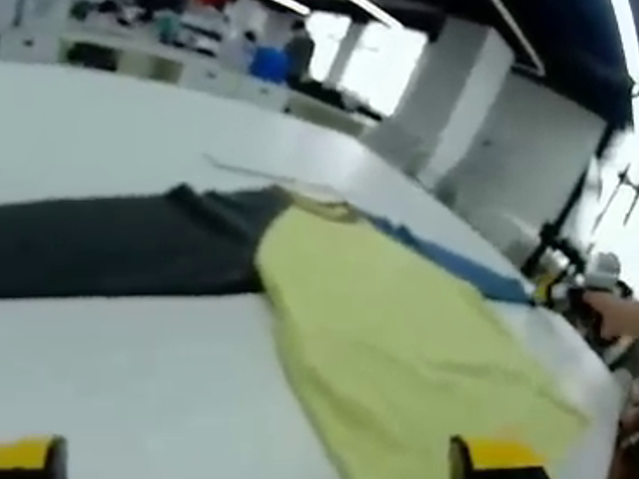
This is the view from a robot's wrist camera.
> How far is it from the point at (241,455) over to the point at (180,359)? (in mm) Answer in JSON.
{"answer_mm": 61}
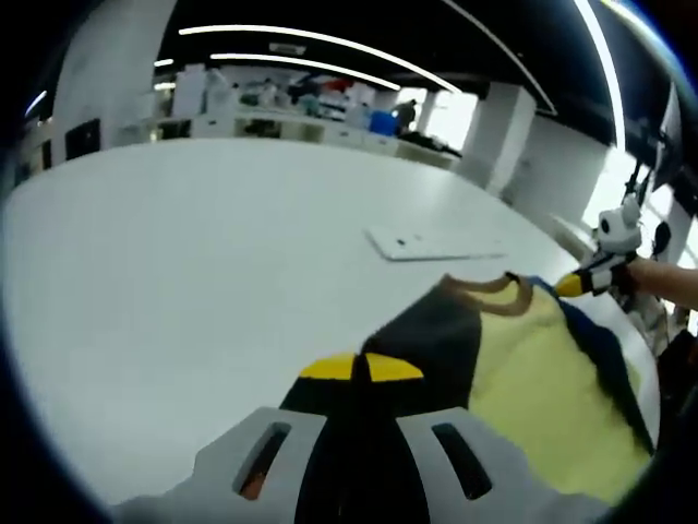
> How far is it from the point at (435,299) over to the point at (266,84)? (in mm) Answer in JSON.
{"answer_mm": 6221}
